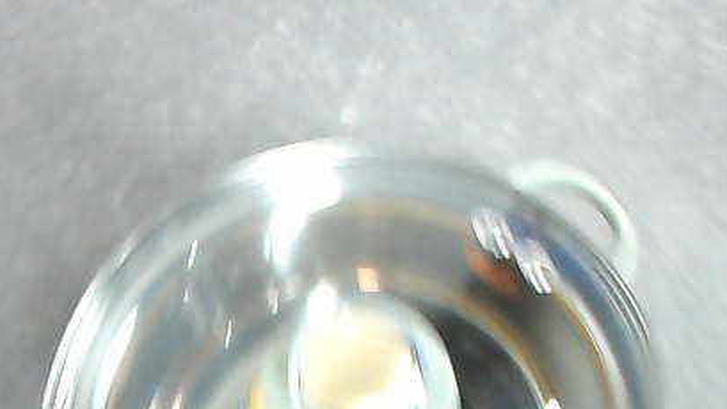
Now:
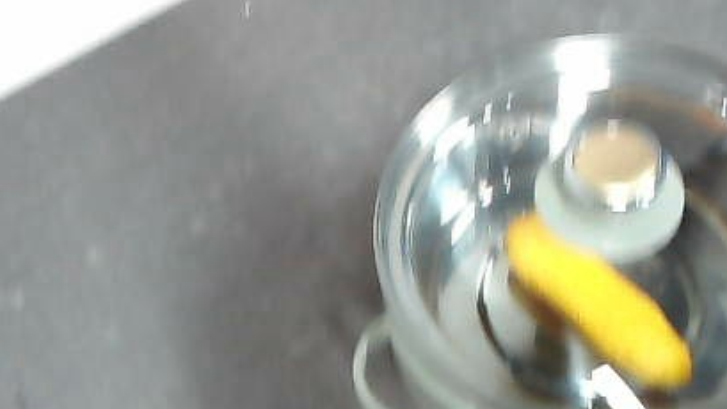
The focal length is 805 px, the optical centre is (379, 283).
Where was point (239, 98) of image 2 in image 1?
out of view
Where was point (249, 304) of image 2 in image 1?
out of view
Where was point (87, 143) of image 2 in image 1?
out of view
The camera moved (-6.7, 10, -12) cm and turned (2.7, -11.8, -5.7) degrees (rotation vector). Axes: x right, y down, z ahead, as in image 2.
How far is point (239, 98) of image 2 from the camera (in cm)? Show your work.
Same point in image 1: out of view, so can't triangulate
Estimated depth ≈ 67.8 cm
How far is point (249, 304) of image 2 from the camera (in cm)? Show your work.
Same point in image 1: out of view, so can't triangulate
Estimated depth ≈ 59.1 cm
